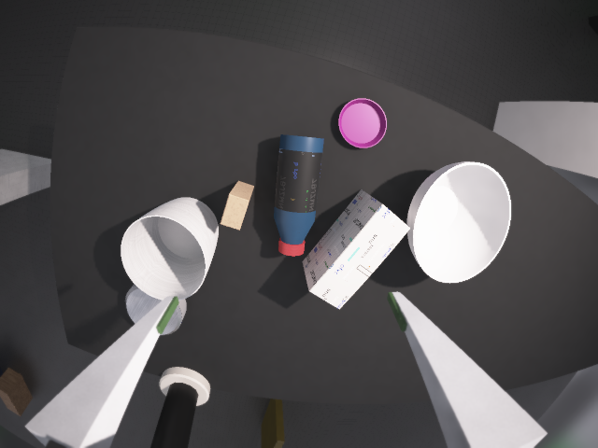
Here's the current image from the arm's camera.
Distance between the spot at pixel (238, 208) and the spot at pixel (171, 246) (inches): 6
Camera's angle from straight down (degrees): 19
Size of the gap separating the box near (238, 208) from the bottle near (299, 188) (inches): 1
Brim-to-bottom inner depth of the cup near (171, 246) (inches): 4
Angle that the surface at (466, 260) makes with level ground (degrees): 70
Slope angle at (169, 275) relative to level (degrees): 87
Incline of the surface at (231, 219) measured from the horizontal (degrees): 0
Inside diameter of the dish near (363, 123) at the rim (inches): 2
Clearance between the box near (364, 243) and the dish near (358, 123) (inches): 2
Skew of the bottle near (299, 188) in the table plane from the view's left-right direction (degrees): 84
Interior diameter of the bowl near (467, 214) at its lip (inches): 6
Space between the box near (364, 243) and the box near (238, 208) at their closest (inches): 4
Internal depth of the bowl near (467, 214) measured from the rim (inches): 3
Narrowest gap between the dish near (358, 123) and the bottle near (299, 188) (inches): 1
